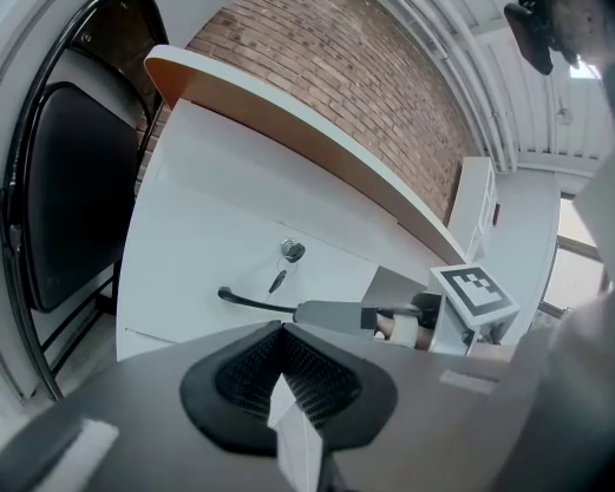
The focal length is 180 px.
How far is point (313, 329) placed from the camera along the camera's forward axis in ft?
0.33

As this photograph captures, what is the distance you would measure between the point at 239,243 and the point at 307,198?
92mm

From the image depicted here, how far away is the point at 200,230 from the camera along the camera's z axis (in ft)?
0.51

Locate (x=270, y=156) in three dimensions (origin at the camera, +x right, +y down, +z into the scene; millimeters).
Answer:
(-37, -94, 170)

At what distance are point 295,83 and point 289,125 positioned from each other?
31.96 inches

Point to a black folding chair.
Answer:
(82, 209)

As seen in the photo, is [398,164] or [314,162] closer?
[314,162]

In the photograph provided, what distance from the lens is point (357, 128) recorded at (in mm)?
841

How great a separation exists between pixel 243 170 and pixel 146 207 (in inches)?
4.10

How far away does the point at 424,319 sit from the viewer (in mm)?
126

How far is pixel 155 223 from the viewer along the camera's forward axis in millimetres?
135

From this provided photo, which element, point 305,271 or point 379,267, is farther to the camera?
point 379,267

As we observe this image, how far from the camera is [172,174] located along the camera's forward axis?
0.13 metres

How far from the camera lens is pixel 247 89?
3.74 inches

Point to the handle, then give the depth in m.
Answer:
(252, 302), 0.190 m

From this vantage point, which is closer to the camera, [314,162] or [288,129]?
[288,129]

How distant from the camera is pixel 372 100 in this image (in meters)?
0.84

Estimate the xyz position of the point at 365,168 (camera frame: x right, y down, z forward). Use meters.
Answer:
(0.057, -0.074, 0.161)

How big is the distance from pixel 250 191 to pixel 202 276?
0.342ft
